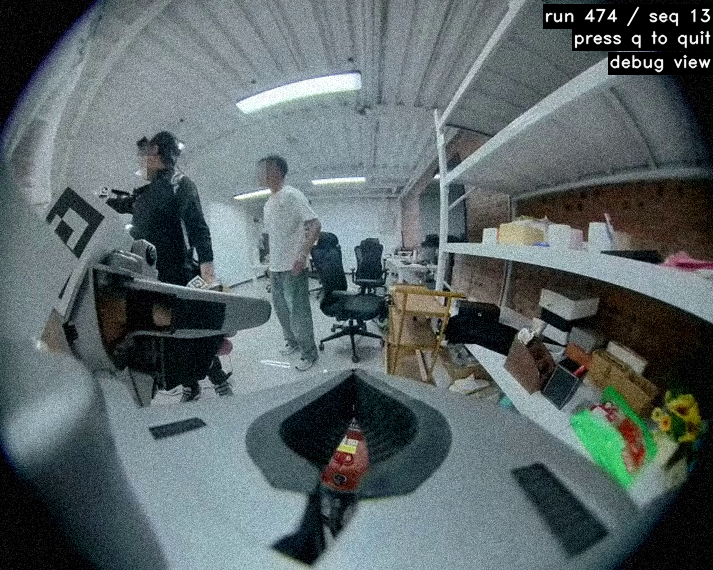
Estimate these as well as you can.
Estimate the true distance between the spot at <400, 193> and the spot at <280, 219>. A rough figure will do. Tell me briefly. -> That's roughly 4.6 m.
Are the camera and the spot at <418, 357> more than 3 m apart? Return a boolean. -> False
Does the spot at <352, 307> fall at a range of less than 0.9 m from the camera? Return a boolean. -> False
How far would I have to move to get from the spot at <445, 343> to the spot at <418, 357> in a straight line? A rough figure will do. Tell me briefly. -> Close to 0.4 m.
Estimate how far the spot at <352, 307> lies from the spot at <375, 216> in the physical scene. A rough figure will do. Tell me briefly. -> It's about 4.1 m.
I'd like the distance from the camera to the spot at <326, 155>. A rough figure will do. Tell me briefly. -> Around 2.9 m.
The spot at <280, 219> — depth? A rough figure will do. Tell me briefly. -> Looks like 1.1 m.
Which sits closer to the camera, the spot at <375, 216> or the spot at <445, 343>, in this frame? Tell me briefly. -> The spot at <445, 343> is nearer.
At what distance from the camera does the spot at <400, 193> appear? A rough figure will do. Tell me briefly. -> The spot at <400, 193> sits about 4.6 m away.
